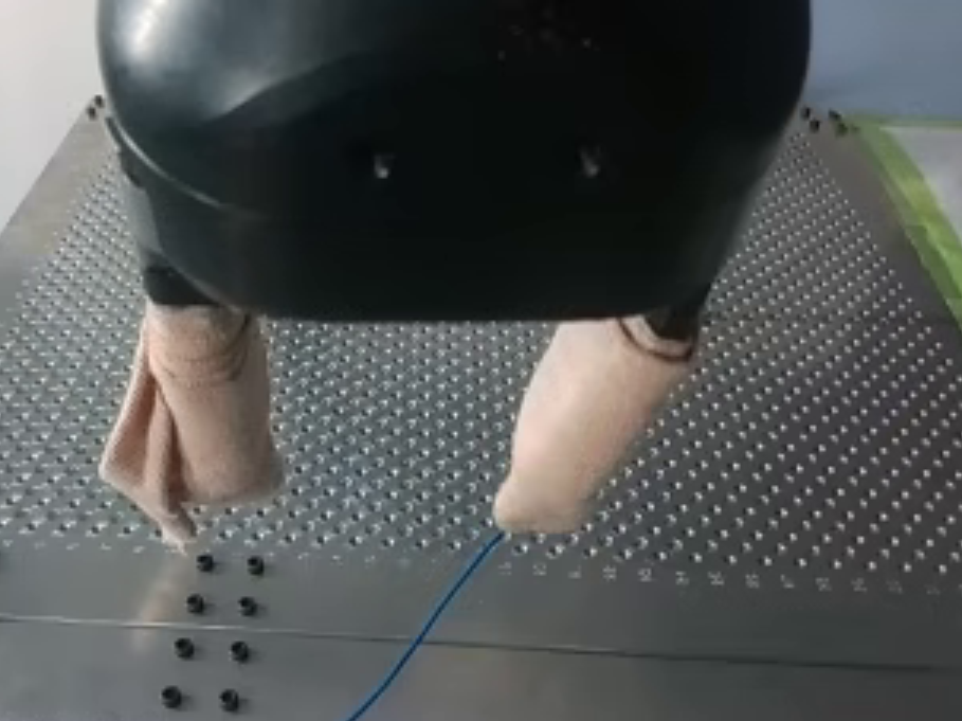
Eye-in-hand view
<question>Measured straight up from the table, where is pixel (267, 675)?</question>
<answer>about 0.0 cm</answer>
